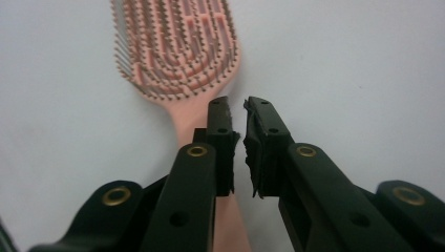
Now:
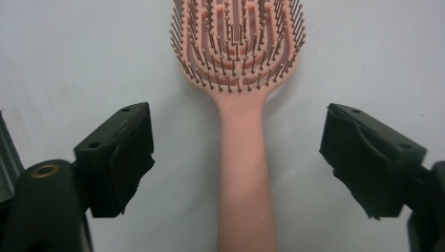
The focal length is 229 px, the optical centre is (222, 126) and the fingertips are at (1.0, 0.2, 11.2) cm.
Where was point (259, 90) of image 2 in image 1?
[205, 93]
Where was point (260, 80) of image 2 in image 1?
[206, 83]
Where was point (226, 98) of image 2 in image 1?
[176, 105]
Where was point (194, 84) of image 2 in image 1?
[147, 99]
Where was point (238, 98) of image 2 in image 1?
[187, 103]
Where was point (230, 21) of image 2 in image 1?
[172, 36]
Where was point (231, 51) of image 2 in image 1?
[176, 63]
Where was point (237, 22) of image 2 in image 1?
[178, 36]
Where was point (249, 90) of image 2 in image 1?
[195, 94]
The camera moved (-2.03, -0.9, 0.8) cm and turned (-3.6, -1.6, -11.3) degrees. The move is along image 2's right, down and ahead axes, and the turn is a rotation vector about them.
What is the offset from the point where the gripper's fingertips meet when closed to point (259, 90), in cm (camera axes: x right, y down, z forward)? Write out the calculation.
Same point in image 1: (205, 93)
Lens distortion: small
Corrected for the turn = (205, 93) rotated by (3.6, 1.6, 11.3) degrees = (220, 76)
Disparity in x = 220 − 259 = -39 px
Pixels from centre = 220 − 222 = -2 px
Depth = (focal length × move right − pixels from centre × move ahead) / disparity = (229 × (-2.03) − (-2) × 0.8) / (-39) = (-464.87 − (-1.6)) / (-39) = -463.27 / (-39) = 11.9 cm
Right of the camera = (x − centre x) × depth / focal length = (259 − 222) × 11.9 / 229 = 1.9 cm
Down from the camera = (y − centre y) × depth / focal length = (90 − 126) × 11.9 / 229 = -1.9 cm
Offset = (right, down, depth) − fingertips = (1.9, -1.9, 11.9) − (1.0, 0.2, 11.2) = (0.9, -2.1, 0.7) cm
Is that point where the fingertips would close? maybe
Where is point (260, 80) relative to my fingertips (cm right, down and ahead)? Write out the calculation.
Same point in image 1: (206, 83)
Lens distortion: small
Corrected for the turn = (206, 83) rotated by (3.6, 1.6, 11.3) degrees = (222, 66)
Disparity in x = 222 − 260 = -38 px
Pixels from centre = 222 − 222 = 0 px
Depth = (focal length × move right − pixels from centre × move ahead) / disparity = (229 × (-2.03) − 0 × 0.8) / (-38) = (-464.87 − 0) / (-38) = -464.87 / (-38) = 12.2 cm
Right of the camera = (x − centre x) × depth / focal length = (260 − 222) × 12.2 / 229 = 2.0 cm
Down from the camera = (y − centre y) × depth / focal length = (80 − 126) × 12.2 / 229 = -2.5 cm
Offset = (right, down, depth) − fingertips = (2.0, -2.5, 12.2) − (1.0, 0.2, 11.2) = (1.0, -2.7, 1.0) cm
Is that point where the fingertips would close? no
